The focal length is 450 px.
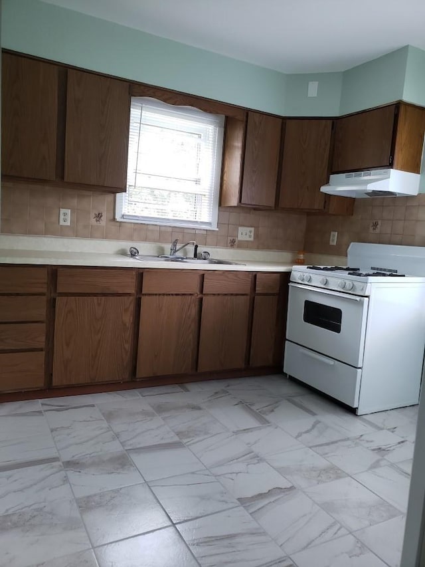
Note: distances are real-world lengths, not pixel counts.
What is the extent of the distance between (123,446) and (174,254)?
63.2 inches

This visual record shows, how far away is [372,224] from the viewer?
3.56m

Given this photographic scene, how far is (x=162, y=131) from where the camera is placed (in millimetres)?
3465

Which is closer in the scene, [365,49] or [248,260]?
[365,49]

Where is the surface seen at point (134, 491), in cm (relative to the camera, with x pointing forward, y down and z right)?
(187, 86, -32)

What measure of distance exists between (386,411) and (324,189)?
1648 mm

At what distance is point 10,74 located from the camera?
8.81 feet

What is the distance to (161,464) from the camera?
6.88 ft

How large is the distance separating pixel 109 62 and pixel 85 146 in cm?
59

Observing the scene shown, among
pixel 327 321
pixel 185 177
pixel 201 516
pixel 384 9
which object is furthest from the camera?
pixel 185 177

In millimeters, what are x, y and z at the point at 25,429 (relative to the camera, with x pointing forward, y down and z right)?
(2342, 753, -964)

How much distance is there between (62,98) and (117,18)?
2.12ft

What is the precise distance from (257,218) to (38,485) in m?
2.73

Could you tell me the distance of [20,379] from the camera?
2.65 meters

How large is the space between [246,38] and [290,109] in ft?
2.39

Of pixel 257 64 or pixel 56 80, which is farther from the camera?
pixel 257 64

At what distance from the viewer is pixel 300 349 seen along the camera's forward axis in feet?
10.8

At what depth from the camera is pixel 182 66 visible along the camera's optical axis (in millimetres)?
3242

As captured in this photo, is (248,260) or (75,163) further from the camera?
(248,260)

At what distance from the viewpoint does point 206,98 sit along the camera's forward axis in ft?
11.0

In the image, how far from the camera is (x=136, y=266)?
9.36 ft

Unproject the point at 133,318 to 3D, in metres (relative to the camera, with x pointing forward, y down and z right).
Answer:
(2.93, 0.23, -0.51)

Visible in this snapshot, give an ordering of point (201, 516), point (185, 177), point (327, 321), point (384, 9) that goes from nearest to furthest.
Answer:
point (201, 516)
point (384, 9)
point (327, 321)
point (185, 177)
